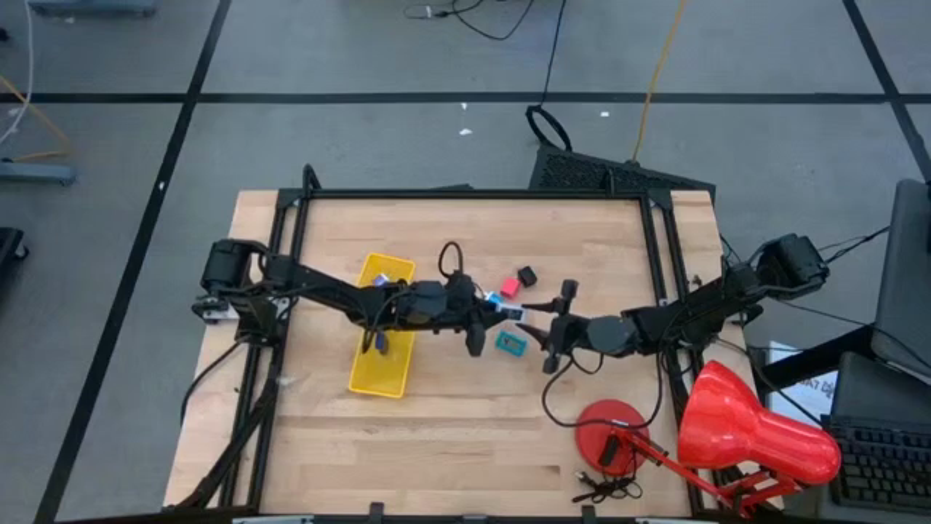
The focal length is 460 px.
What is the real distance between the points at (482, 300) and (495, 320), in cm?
4.7
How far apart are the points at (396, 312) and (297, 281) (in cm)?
17.5
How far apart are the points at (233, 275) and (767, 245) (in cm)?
80.1
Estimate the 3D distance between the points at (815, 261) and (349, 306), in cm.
71.1
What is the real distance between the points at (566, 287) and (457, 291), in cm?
20.1
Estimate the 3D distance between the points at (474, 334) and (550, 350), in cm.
16.6
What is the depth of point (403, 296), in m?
0.75
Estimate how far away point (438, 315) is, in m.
0.84
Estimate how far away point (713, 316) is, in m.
0.86
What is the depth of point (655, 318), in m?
0.80
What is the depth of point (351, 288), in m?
0.78
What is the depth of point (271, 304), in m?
0.91
